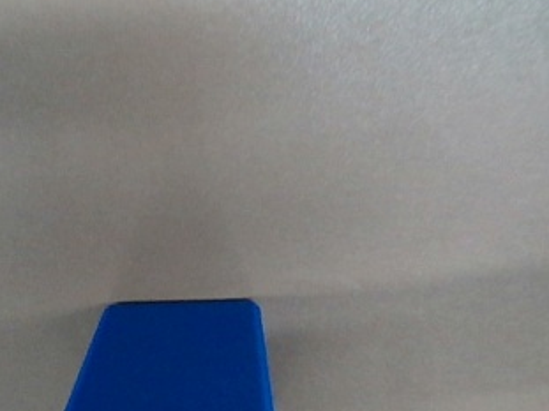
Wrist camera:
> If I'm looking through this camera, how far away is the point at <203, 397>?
I'd estimate 146mm.
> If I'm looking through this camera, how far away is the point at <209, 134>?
I'd estimate 190mm.
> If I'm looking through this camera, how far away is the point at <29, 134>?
I'd estimate 186mm.
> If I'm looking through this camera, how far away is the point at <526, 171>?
I'd estimate 198mm.
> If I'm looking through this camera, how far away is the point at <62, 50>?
I'd estimate 181mm.
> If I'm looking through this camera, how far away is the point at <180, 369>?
I'd estimate 158mm.
